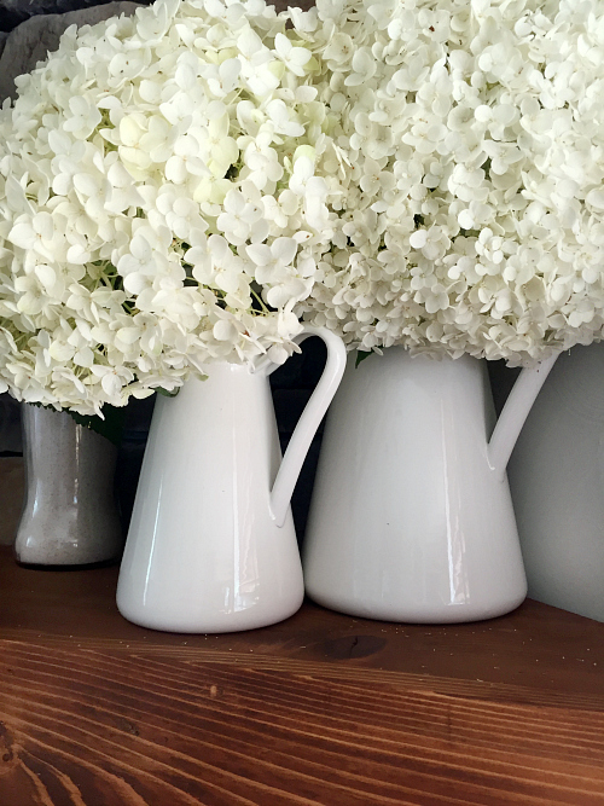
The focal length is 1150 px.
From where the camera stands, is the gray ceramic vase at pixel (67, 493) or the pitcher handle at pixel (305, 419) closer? pitcher handle
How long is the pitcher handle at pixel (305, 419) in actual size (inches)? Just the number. 5.4
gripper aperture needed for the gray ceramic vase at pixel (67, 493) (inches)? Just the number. 2.8
